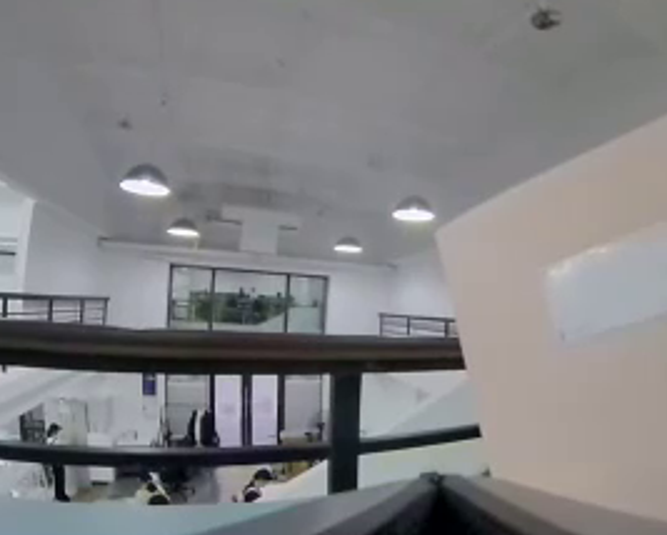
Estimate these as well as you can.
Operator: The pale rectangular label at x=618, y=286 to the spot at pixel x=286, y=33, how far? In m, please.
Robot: 3.68m
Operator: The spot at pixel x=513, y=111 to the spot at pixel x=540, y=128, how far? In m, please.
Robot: 0.40m
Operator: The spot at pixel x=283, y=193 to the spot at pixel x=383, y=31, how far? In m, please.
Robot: 3.37m
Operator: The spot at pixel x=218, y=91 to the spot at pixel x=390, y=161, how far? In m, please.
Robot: 2.28m
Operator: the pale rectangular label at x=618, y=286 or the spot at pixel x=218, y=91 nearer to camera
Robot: The pale rectangular label at x=618, y=286
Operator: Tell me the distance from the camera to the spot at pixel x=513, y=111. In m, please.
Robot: 3.65m
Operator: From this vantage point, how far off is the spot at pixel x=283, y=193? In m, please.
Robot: 6.03m
